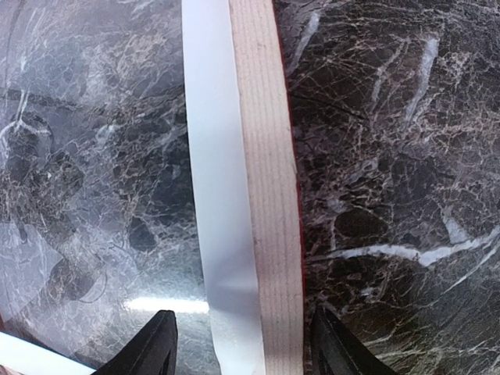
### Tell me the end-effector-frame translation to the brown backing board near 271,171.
1.0 cm to the right, 5.1 cm up, 2.9 cm forward

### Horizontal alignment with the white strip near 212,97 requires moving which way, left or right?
left

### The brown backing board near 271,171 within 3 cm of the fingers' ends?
no

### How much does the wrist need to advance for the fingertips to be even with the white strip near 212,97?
4.7 cm

